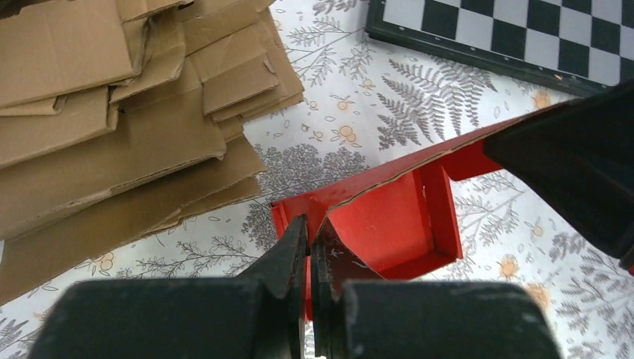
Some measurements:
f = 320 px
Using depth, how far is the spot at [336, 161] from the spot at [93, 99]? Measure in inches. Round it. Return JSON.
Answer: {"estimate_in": 7}
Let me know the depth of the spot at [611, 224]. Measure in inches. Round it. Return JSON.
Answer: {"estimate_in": 5}
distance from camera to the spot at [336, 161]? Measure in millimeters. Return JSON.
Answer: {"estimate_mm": 281}
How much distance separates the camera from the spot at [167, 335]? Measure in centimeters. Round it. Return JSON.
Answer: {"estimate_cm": 3}
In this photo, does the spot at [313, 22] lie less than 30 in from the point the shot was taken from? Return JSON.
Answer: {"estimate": true}
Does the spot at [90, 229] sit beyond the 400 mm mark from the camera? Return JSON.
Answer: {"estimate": false}
